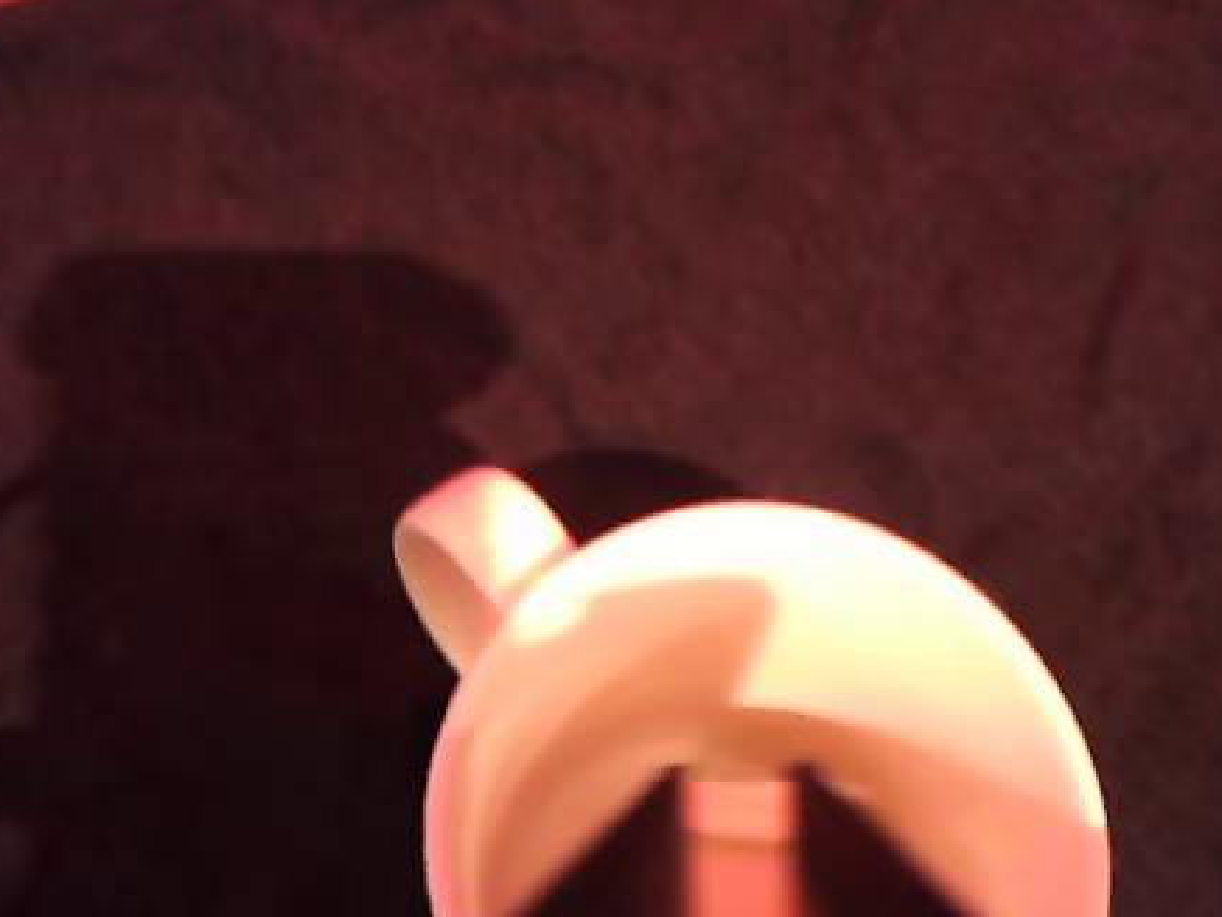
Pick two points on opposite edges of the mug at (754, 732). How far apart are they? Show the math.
True size ≈ 8.0 cm
Endpoints: (448, 716), (1086, 750)
Size in the image = √((1086 − 448)² + (750 − 716)²) = 639 px
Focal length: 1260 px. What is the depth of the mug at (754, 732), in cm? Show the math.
Depth = focal length × true size / size in the image = 1260 × 8.0 / 639 = 15.8 cm
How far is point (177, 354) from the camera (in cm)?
25.2
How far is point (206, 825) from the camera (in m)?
0.212
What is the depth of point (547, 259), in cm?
27.7
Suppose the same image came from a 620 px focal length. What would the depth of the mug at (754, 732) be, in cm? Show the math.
Depth = focal length × true size / size in the image = 620 × 8.0 / 639 = 7.8 cm
